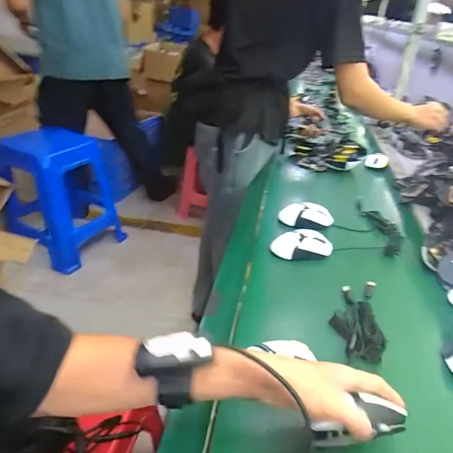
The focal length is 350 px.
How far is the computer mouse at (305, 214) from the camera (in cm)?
82.7
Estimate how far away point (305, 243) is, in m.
0.70
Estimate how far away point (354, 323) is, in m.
0.58
